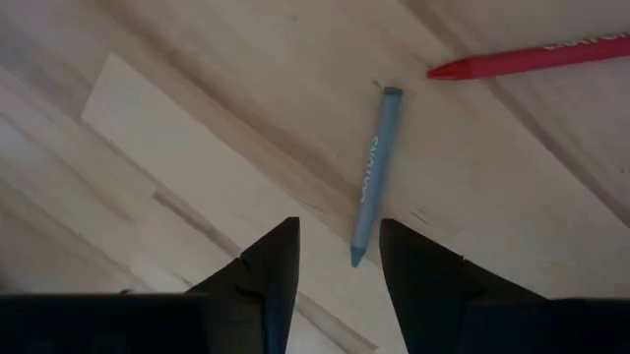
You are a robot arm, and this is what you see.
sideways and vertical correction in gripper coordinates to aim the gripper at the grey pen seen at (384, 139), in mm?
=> Right: 19 mm / up: 25 mm.
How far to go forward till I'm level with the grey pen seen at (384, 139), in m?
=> ~0.040 m.
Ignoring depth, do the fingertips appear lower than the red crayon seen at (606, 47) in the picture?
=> Yes.
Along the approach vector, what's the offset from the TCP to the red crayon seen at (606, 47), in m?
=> ~0.024 m.
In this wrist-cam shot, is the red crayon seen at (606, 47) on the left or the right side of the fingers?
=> Right.
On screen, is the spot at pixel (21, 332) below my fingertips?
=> Yes.
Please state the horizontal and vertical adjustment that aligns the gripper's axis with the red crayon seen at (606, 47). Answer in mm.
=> Right: 92 mm / up: 61 mm.
